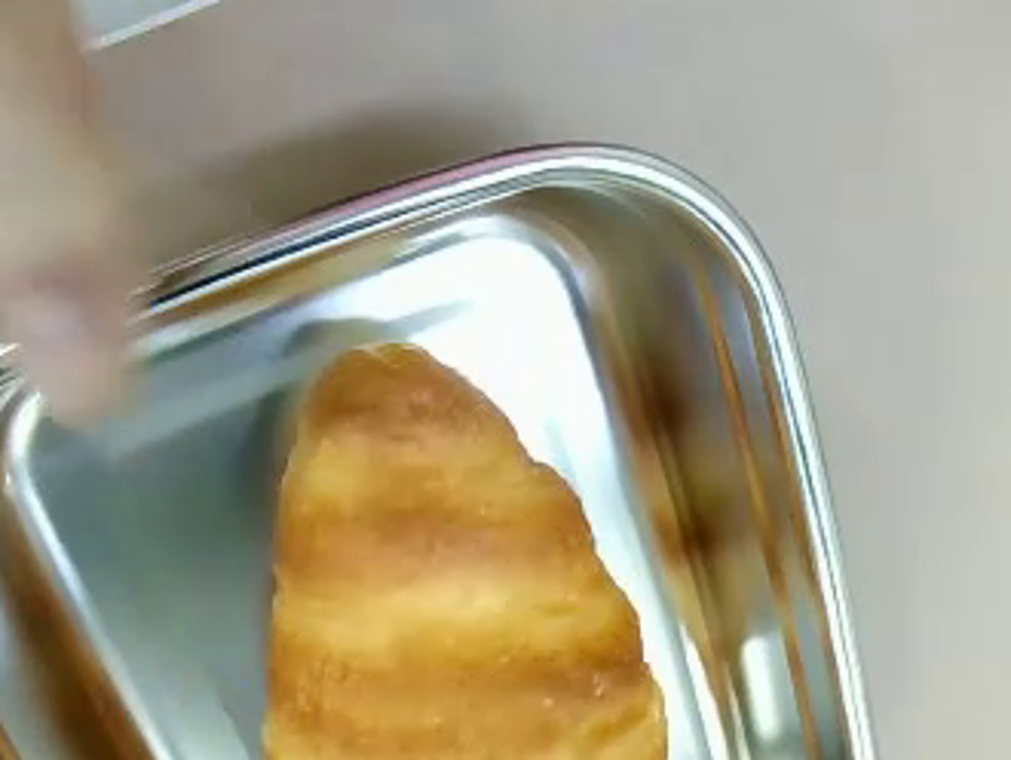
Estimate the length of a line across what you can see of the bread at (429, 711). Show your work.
Real size ≈ 5.8 cm
Edge pixels: (266, 703), (667, 725)
Size in pixels = √((667 - 266)² + (725 - 703)²) = 402 px
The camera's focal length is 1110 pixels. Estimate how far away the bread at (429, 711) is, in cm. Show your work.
Depth = focal length × real size / size in pixels = 1110 × 5.8 / 402 = 16.0 cm
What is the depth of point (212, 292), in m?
0.126
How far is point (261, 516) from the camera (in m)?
0.187
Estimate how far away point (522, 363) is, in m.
0.185
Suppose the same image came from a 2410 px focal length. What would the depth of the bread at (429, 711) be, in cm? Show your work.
Depth = focal length × real size / size in pixels = 2410 × 5.8 / 402 = 34.8 cm
